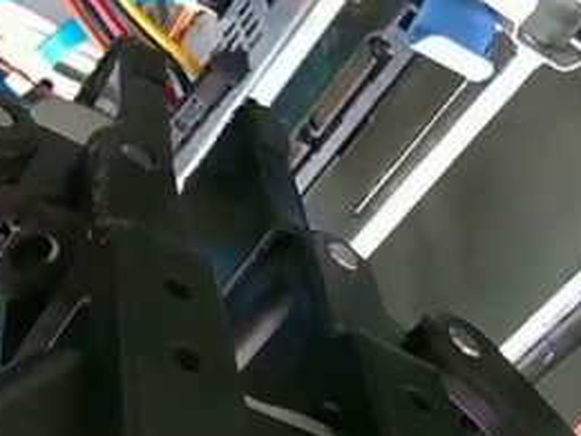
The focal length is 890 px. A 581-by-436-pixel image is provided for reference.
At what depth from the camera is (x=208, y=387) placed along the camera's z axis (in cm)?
8.0

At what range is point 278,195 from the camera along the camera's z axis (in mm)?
135

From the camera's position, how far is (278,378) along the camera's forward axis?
114 millimetres

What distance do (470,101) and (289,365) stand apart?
0.315 ft

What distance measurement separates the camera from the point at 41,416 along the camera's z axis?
75 millimetres

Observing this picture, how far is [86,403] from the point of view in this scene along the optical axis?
0.079 m

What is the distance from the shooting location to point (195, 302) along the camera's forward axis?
0.294 feet

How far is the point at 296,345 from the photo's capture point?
11.4cm

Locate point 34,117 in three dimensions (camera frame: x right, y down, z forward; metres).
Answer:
(-0.035, -0.014, 0.118)

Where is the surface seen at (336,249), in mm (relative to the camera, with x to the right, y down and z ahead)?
(6, 4, 129)

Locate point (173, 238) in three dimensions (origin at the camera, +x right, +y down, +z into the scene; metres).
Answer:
(-0.013, 0.002, 0.099)

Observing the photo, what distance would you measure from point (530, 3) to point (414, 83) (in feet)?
0.087

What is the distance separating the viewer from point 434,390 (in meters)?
0.101

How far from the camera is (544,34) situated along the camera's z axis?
0.601ft
